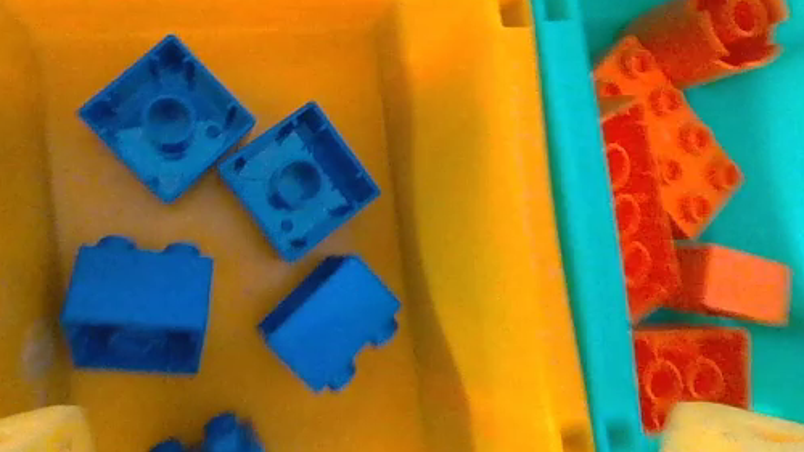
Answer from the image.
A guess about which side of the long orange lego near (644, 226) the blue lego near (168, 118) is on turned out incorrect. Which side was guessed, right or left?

Right.

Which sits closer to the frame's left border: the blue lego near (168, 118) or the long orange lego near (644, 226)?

The blue lego.

